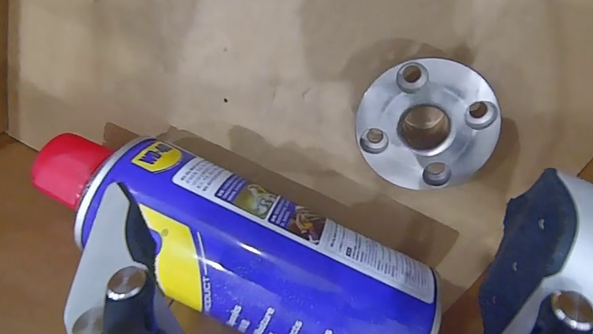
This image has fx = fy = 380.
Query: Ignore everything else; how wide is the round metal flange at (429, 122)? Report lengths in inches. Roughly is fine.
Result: about 2in
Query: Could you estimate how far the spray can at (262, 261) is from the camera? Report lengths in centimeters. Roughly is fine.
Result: about 15cm
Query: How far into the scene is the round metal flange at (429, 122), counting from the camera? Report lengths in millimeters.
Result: about 151mm
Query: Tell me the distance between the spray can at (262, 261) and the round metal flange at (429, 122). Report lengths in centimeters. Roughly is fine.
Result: about 9cm
